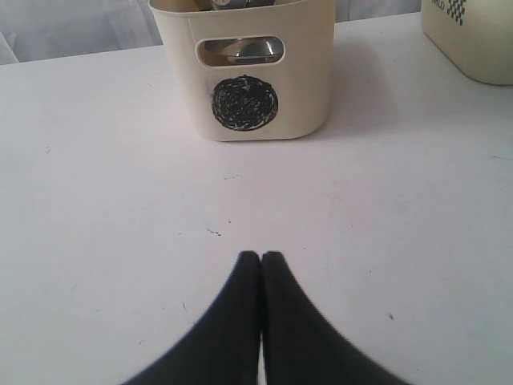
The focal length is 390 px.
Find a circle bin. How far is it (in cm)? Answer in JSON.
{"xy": [244, 71], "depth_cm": 36.6}
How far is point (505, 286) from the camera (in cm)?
26.4
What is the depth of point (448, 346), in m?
0.237
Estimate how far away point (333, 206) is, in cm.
34.1
